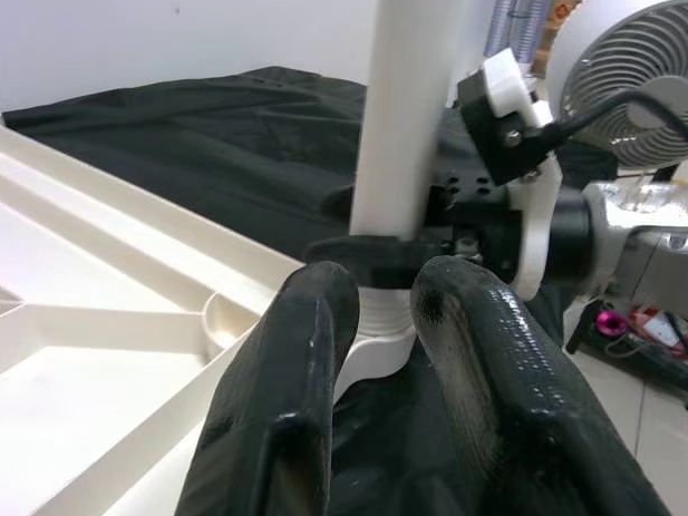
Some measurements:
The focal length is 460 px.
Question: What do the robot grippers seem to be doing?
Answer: They seem to be grasping or handling an upright white cylinder next to a white tray.

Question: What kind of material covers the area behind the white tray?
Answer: Black fabric or sheeting

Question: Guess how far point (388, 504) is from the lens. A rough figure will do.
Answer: Approximately 211 millimeters.

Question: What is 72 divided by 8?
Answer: Nine

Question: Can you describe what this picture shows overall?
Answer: Two dark gripper fingers reach in from the bottom of the view toward an upright white cylinder beside a white compartmented tray. Another robot arm with a dark gripper is at the cylinder from the right, and black fabric is spread behind it. A fan and some clutter are visible in the background on the right.

